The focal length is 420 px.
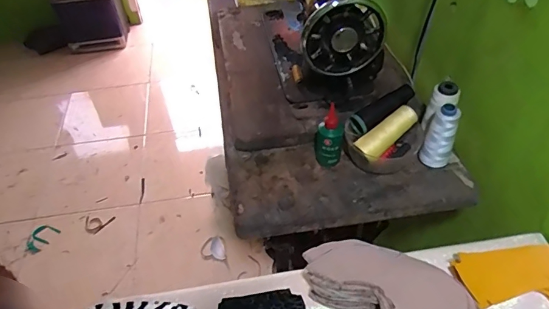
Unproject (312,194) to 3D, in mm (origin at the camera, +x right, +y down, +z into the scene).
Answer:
(60, 64, 694)

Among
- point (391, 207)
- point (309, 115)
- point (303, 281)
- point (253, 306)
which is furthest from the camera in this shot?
point (309, 115)

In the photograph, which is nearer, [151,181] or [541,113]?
[541,113]

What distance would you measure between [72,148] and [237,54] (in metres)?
1.201

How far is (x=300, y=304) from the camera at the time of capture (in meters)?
0.522

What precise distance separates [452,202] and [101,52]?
2.099 m

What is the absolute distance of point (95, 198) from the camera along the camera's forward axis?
5.270 feet

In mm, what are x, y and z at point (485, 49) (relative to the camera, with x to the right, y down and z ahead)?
(333, -166, 688)

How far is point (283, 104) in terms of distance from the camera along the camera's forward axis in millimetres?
808

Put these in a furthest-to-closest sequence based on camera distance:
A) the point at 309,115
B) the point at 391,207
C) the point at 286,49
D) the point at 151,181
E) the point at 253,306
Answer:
the point at 151,181
the point at 286,49
the point at 309,115
the point at 391,207
the point at 253,306

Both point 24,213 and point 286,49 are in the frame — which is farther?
point 24,213

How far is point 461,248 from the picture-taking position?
0.587m

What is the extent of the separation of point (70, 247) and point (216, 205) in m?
0.533

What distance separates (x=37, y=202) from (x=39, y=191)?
0.065 metres

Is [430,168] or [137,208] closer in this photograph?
[430,168]

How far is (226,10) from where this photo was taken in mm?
1057

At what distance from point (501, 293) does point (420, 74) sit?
0.451 m

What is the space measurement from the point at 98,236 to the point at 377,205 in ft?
3.830

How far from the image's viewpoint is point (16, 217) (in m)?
1.562

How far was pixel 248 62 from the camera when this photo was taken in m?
0.923

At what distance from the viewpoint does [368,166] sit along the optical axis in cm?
69.9

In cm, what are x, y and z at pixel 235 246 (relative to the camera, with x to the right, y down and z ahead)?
(-13.3, 31.3, 144.2)

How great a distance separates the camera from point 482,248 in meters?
0.588
